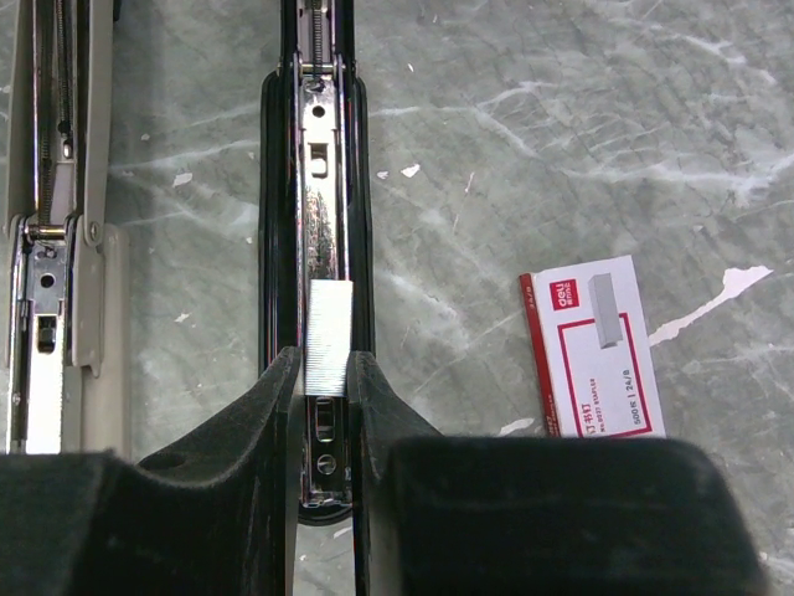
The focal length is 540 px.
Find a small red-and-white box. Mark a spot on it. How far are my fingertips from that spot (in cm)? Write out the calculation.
Where the fingertips would meet: pixel (330, 363), depth ≈ 14.9 cm
Small red-and-white box: pixel (579, 297), depth ≈ 19.0 cm
Forward = object depth - fingertip depth = 19.0 - 14.9 = 4.1 cm
Right of the fingertips ≈ 8.7 cm
Down from the fingertips ≈ -1.8 cm
Total distance = √(forward² + right² + down²) = √(4.1² + 8.7² + (-1.8)²) = 9.8 cm
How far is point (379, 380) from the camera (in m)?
0.117
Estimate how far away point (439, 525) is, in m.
0.031
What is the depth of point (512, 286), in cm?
20.0
